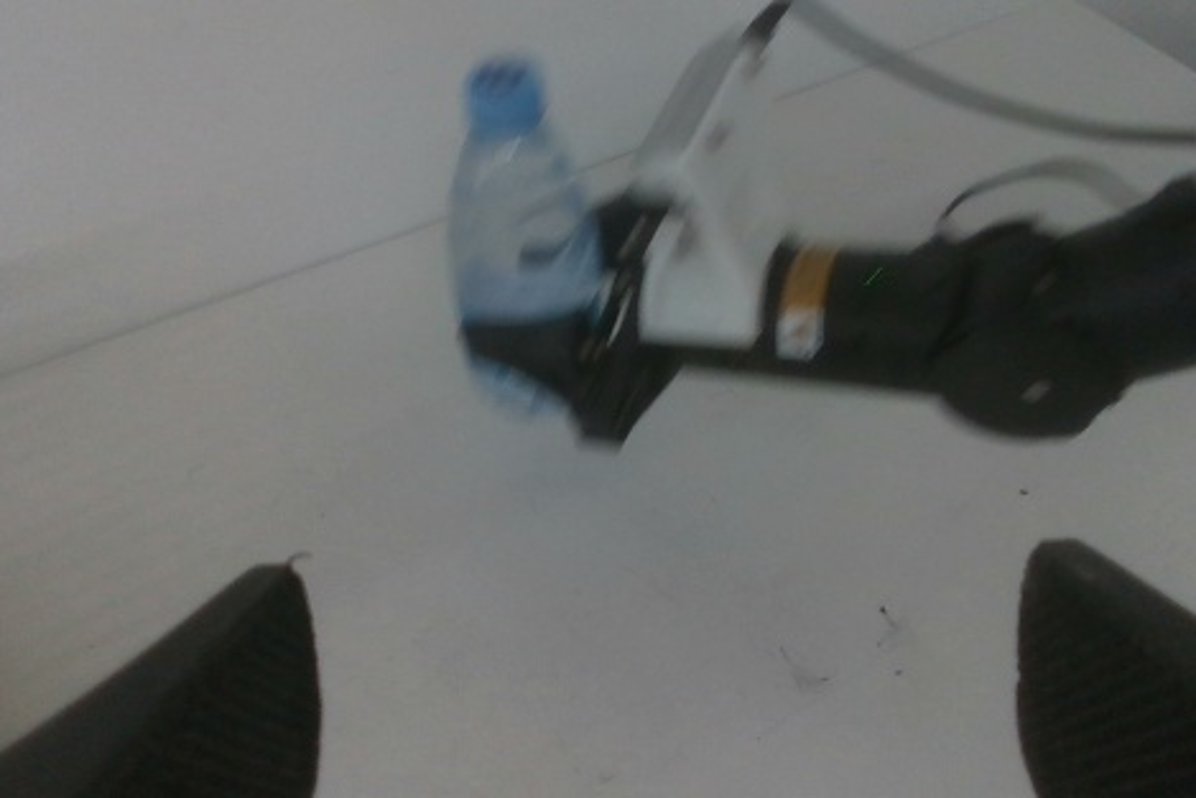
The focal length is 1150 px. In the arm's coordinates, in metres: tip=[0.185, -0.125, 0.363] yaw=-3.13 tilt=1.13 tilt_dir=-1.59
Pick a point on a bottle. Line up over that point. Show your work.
Bottle: pixel (518, 184)
Spot straight below the gripper: below the image
Error right in the image ≈ -0.040 m
Error up in the image ≈ 0.306 m
Image right, in the arm's axes = (cos(yaw), sin(yaw)) = (cos(-3.13), sin(-3.13)) = (-1.000, -0.012)
Image up, in the arm's axes = (-sin(yaw), cos(yaw)) = (0.012, -1.000)
Move = error right × image right + error up × image up = -0.040 × (-1.000, -0.012) + 0.306 × (0.012, -1.000) = (0.044, -0.306) m
New position = tip + move = (0.185, -0.125) + (0.044, -0.306) = (0.229, -0.431) m
Distance to move = √(0.044² + (-0.306)²) = 0.309 m
Lined up before the move (within 0.02 m)? 0.309 ≥ 0.02, so no
